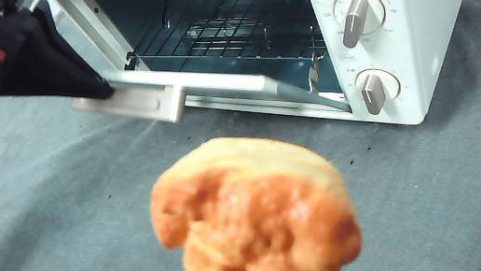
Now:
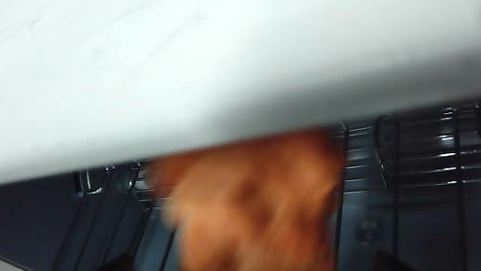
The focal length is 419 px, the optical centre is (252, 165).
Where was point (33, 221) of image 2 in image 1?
[142, 30]
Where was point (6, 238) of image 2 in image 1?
[131, 34]
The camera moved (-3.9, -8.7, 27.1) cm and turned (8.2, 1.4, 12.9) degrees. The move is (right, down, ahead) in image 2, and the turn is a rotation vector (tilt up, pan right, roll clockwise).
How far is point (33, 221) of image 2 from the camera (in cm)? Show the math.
Match in image 1: (142, 30)
Lens distortion: small
Without the rotation = (142, 30) rotated by (-8.2, -1.4, -12.9) degrees = (114, 121)
Shift in y = 121 - 221 = -100 px
Pixels from centre = 121 - 165 = -44 px
Depth = (focal length × move down - pixels from centre × move ahead) / shift = (419 × (-8.7) - (-44) × 27.1) / (-100) = (-3645.3 - (-1192.4)) / (-100) = -2452.9 / (-100) = 24.5 cm
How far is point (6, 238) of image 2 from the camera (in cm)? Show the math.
Match in image 1: (131, 34)
Lens distortion: small
Without the rotation = (131, 34) rotated by (-8.2, -1.4, -12.9) degrees = (104, 127)
Shift in y = 127 - 238 = -111 px
Pixels from centre = 127 - 165 = -38 px
Depth = (focal length × move down - pixels from centre × move ahead) / shift = (419 × (-8.7) - (-38) × 27.1) / (-111) = (-3645.3 - (-1029.8)) / (-111) = -2615.5 / (-111) = 23.6 cm
